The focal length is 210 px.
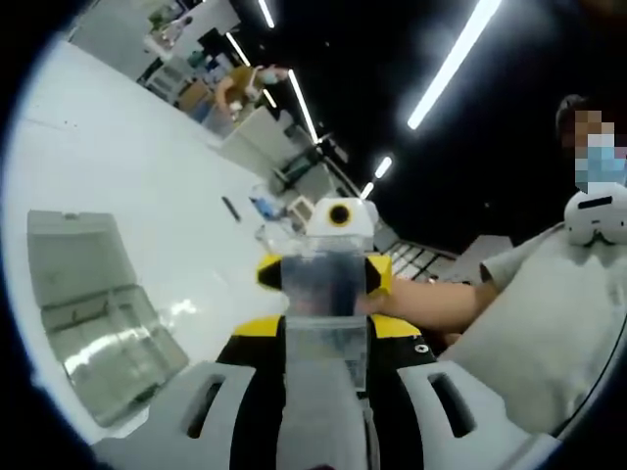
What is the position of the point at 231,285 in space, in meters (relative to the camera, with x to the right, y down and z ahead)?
(-0.206, 0.130, 0.432)

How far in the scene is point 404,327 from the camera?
8.6 centimetres

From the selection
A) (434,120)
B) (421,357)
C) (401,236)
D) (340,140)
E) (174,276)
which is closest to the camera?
(421,357)

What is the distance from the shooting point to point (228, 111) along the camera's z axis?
3.911 ft

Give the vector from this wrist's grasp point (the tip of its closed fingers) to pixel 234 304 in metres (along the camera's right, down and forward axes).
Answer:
(-0.184, 0.111, 0.272)

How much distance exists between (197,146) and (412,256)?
538.3 cm

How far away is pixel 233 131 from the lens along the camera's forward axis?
97.9cm

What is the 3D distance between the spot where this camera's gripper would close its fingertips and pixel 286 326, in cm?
3.4

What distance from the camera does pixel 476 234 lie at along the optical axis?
10.725 ft

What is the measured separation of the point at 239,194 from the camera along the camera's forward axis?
0.918m

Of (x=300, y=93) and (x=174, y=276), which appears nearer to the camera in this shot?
(x=174, y=276)

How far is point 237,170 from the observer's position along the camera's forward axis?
118.8 centimetres

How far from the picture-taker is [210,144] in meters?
1.019

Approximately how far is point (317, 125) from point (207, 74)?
10.532ft

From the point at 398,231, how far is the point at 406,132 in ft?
11.710

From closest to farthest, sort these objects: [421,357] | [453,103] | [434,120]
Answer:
[421,357] < [453,103] < [434,120]

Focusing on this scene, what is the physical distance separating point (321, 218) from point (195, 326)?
266mm

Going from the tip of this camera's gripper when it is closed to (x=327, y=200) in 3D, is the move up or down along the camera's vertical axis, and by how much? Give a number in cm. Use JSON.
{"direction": "up", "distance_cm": 8.3}

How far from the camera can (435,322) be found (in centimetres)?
32.4

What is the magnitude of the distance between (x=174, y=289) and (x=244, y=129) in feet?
3.325

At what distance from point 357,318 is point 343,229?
14.8cm

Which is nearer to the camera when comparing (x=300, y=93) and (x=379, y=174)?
(x=300, y=93)

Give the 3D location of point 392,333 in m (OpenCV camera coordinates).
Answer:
(0.032, 0.048, 0.082)

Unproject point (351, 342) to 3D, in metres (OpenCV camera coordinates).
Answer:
(0.014, 0.053, 0.087)

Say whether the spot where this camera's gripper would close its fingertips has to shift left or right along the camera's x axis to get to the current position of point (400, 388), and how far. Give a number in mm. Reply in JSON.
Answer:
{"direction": "right", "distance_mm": 28}

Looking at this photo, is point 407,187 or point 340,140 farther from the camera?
point 340,140

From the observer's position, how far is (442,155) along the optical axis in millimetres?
2942
